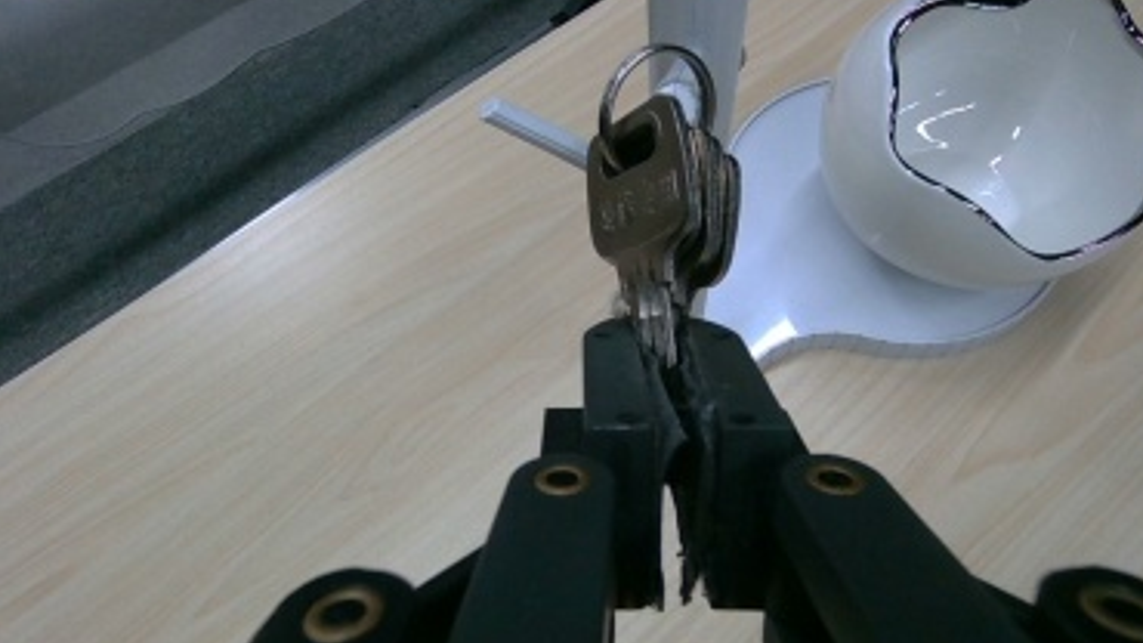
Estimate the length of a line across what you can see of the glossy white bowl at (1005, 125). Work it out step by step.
Actual size: about 13.6 cm
Edge pixels: (868, 243), (1129, 16)
Size in pixels = sqrt((1129 - 868)^2 + (243 - 16)^2) = 346 px
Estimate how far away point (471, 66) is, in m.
1.40
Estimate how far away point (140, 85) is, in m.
1.44
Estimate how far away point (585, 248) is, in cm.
35.2
